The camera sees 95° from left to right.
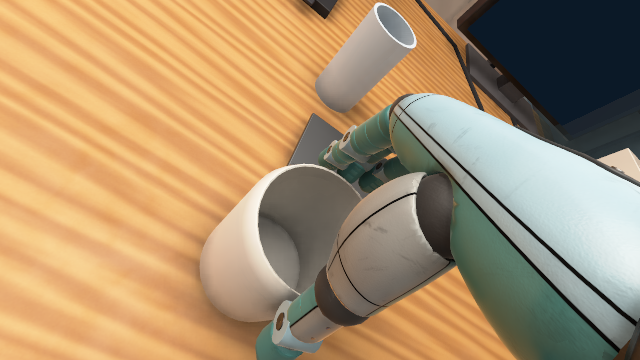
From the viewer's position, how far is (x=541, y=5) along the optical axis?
66.8cm

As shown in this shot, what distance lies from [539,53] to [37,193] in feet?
3.230

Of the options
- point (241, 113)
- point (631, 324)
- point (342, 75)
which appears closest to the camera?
point (631, 324)

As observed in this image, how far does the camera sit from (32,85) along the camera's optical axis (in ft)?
0.768

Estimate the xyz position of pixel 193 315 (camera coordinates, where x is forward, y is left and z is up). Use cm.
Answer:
(22.8, 9.9, -10.6)

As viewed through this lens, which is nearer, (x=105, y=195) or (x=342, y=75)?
(x=105, y=195)

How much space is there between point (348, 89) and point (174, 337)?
1.081 ft

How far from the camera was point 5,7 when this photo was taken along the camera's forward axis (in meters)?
0.247

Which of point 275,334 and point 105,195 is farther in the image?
point 105,195

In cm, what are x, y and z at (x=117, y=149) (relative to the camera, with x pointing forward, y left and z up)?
(24.8, 17.2, 2.6)

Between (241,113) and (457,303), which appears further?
(457,303)

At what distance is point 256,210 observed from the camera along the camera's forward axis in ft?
0.528

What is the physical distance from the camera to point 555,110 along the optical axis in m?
0.837

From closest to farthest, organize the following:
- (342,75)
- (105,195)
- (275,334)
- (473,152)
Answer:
(473,152) < (275,334) < (105,195) < (342,75)

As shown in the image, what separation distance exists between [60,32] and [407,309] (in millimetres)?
450

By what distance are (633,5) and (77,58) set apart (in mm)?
995

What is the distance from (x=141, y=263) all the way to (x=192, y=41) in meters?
0.253

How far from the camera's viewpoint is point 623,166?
0.595 metres

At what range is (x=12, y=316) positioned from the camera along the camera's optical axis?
178 mm

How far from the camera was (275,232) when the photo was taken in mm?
292

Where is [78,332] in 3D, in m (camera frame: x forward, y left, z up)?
(0.190, 0.157, -0.099)

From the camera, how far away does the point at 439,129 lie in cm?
9.8

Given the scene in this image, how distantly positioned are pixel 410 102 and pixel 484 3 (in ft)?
2.591
